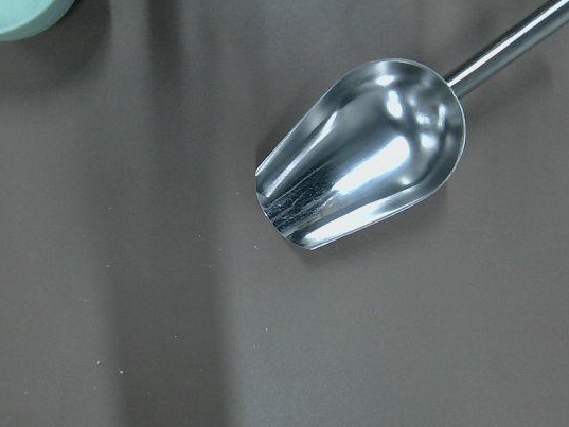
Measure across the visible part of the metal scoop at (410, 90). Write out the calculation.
Actual size ≈ 7.7 cm
Edge pixels: (380, 60), (464, 144)
Size in pixels = √((464 - 380)² + (144 - 60)²) = 119 px
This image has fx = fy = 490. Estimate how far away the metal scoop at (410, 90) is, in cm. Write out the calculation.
Depth = focal length · actual size / size in pixels = 490 · 7.7 / 119 = 31.7 cm
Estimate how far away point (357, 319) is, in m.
0.372
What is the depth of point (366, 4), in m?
0.362
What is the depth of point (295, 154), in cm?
34.4
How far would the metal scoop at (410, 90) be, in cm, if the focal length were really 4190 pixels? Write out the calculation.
Depth = focal length · actual size / size in pixels = 4190 · 7.7 / 119 = 271.1 cm
